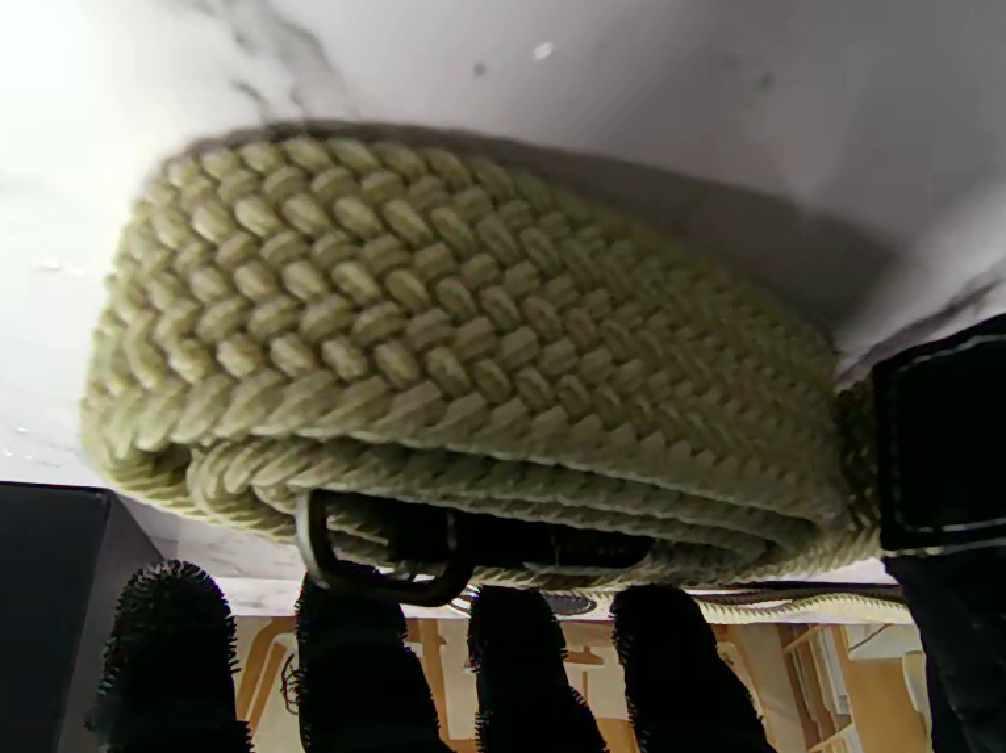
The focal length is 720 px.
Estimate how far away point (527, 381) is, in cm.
6.4
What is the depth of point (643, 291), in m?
0.07
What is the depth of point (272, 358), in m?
0.06
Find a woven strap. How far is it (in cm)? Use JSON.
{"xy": [400, 329], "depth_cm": 6.2}
